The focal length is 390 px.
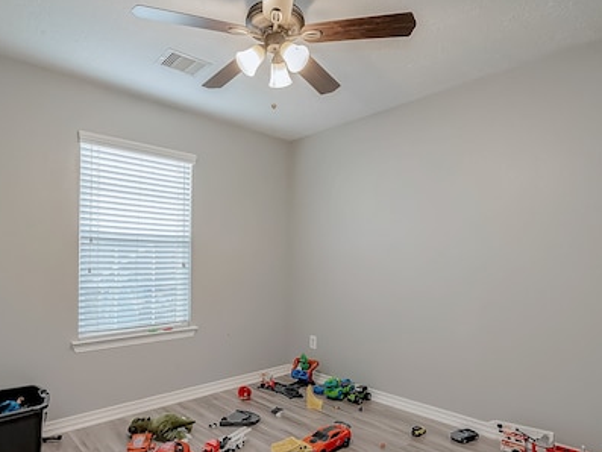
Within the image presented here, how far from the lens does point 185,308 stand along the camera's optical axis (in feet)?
11.5

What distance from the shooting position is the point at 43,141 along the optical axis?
271 centimetres

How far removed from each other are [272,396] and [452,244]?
2.08m

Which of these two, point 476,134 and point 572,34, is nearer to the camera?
point 572,34

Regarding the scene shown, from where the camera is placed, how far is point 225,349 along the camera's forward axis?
3.72 metres

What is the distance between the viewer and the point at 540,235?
2806 mm

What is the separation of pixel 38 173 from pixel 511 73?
3443mm

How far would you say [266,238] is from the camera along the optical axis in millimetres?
4209

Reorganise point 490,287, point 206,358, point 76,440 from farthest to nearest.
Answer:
point 206,358, point 490,287, point 76,440

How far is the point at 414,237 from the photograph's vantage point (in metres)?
3.41

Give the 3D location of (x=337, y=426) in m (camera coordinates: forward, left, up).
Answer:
(2.70, -0.25, -1.44)

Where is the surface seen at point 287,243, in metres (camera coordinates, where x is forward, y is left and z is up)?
(4.44, 0.18, -0.22)

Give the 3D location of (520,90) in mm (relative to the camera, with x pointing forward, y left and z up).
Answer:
(2972, -1516, 930)

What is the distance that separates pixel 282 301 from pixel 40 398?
2536mm

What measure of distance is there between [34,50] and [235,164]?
1.89 metres

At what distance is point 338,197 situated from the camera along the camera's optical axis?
4011mm

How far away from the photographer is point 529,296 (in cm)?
281

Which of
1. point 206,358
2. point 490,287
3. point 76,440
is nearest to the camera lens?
point 76,440

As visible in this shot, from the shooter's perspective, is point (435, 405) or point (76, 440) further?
point (435, 405)

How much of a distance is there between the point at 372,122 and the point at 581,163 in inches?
65.8

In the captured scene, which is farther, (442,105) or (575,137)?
(442,105)

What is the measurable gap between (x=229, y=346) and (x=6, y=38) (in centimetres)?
296

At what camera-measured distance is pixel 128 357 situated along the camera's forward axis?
3020 mm
